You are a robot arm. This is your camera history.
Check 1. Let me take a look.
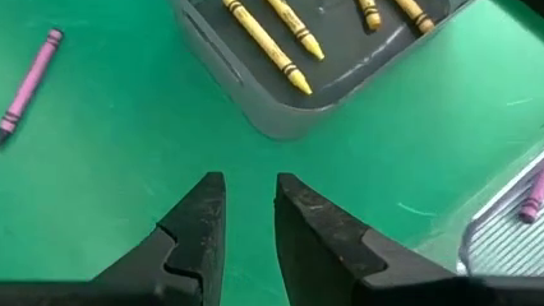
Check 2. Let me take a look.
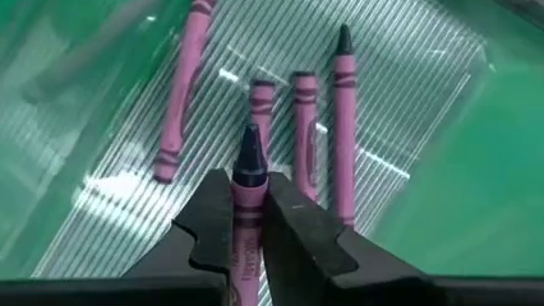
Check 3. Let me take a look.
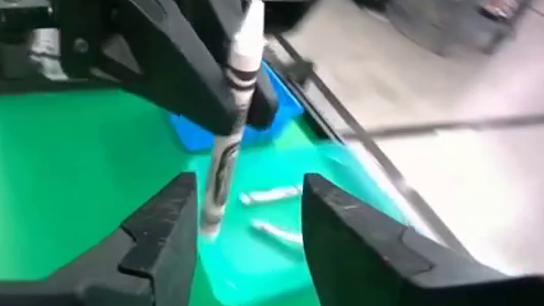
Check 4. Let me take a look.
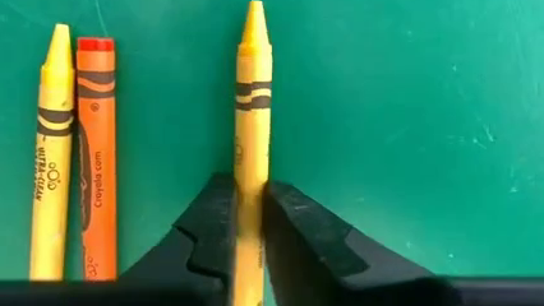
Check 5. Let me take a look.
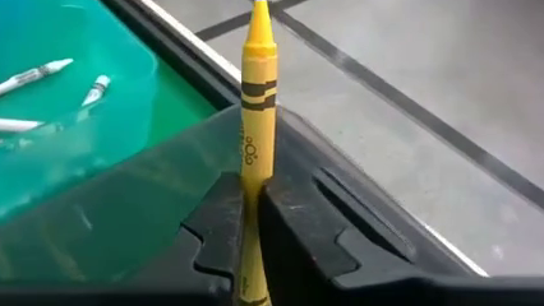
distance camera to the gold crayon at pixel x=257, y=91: 10 centimetres
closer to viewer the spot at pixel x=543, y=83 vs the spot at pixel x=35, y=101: the spot at pixel x=35, y=101
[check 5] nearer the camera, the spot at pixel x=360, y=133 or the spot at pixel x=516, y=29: the spot at pixel x=360, y=133
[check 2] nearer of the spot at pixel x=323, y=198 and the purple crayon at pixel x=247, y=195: the purple crayon at pixel x=247, y=195
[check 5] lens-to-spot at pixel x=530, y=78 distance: 184 centimetres
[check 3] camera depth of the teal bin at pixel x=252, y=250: 41 centimetres
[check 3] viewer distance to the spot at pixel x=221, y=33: 13 centimetres
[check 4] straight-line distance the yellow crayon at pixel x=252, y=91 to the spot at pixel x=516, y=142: 7 centimetres
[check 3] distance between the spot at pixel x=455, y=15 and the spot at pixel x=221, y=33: 364 centimetres
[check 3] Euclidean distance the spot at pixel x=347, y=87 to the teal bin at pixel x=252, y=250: 217 centimetres
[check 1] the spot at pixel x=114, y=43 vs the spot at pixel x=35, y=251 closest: the spot at pixel x=35, y=251
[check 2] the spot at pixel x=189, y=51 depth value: 16 centimetres
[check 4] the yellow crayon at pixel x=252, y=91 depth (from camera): 9 centimetres
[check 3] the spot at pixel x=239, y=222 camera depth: 43 centimetres
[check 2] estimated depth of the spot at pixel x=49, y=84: 16 centimetres
